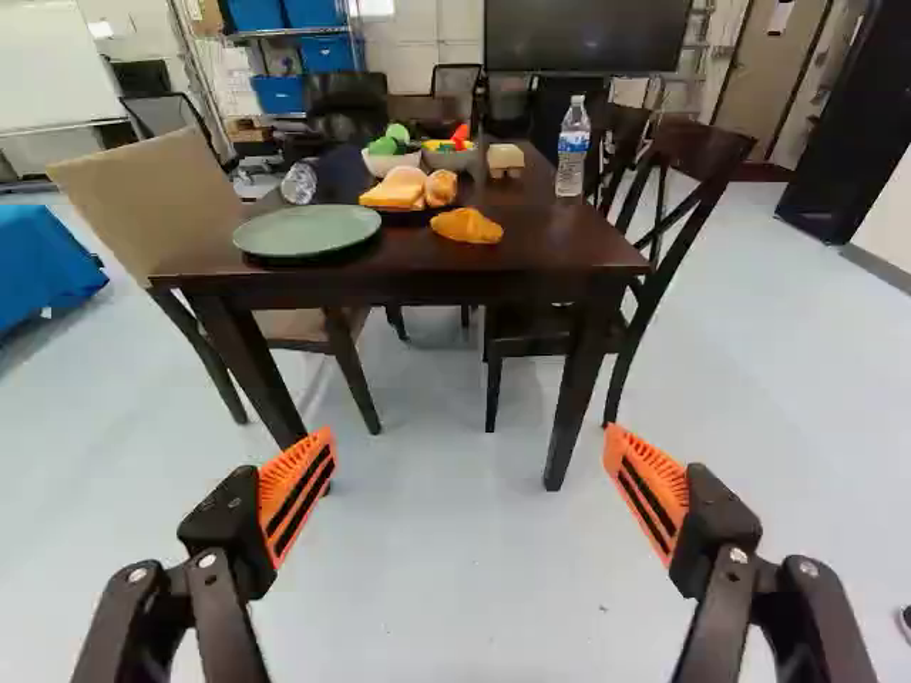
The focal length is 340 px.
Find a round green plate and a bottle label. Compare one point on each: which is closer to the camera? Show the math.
Round green plate: at (299, 231), depth ≈ 63.4 cm
Bottle label: at (574, 141), depth ≈ 73.4 cm
Compare the depths: 63.4 < 73.4
Closer: round green plate
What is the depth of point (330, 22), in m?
2.609
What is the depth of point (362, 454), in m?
1.077
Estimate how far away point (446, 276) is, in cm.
52.8
